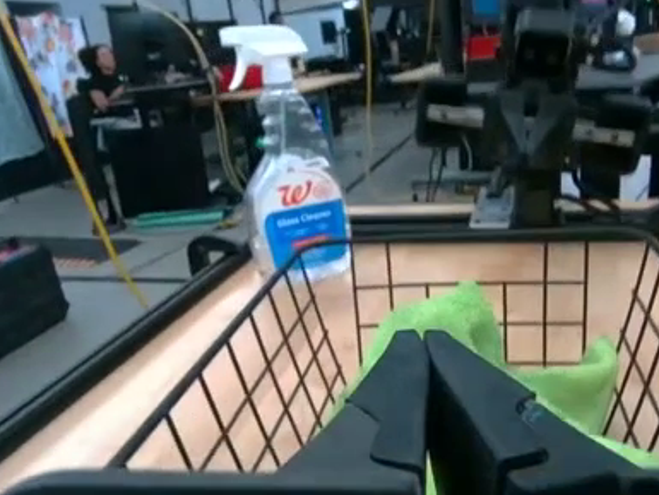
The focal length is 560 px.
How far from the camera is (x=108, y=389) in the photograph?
500mm

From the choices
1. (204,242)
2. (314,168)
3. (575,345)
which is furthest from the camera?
(204,242)

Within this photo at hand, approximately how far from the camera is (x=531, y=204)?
0.650 meters

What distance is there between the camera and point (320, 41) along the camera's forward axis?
539.6 centimetres

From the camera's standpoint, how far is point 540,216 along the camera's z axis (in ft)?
2.134

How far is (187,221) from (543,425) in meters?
4.322

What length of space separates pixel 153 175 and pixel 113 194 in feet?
1.244

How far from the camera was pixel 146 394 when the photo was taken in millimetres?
482

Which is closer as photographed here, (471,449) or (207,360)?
(471,449)

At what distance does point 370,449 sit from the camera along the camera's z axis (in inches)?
2.42

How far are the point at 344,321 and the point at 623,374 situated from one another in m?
0.263

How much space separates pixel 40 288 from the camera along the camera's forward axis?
9.059ft

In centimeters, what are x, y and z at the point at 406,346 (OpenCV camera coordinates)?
(1.3, 1.7, 9.5)

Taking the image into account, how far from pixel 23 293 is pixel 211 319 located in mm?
2445

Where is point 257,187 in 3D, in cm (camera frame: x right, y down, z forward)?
(-7.8, -6.5, 62.4)

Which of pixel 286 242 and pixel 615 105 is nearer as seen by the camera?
pixel 615 105

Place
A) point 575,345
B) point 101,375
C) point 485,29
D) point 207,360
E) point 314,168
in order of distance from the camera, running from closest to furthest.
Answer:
point 207,360, point 575,345, point 101,375, point 314,168, point 485,29

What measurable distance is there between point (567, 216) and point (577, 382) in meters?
0.428

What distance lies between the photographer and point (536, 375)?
0.300 meters

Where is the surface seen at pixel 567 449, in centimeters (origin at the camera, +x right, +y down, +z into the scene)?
(2.7, 2.3, 6.0)

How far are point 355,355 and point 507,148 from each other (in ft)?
0.729

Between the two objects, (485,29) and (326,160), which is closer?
(326,160)

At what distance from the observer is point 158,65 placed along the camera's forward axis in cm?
446.0
